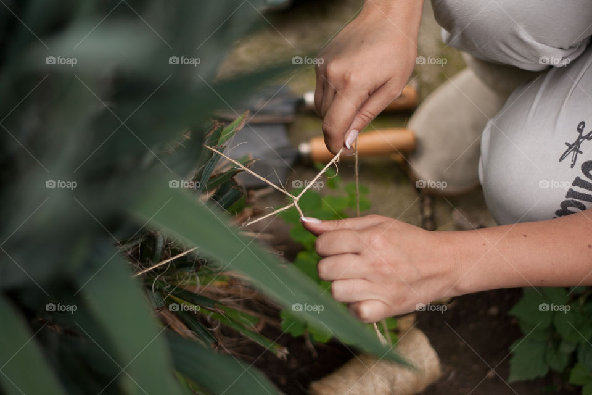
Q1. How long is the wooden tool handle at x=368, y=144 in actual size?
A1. About 108 mm.

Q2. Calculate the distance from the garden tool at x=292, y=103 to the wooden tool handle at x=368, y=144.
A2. About 92 mm.

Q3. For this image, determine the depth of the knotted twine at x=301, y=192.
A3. About 423 mm.

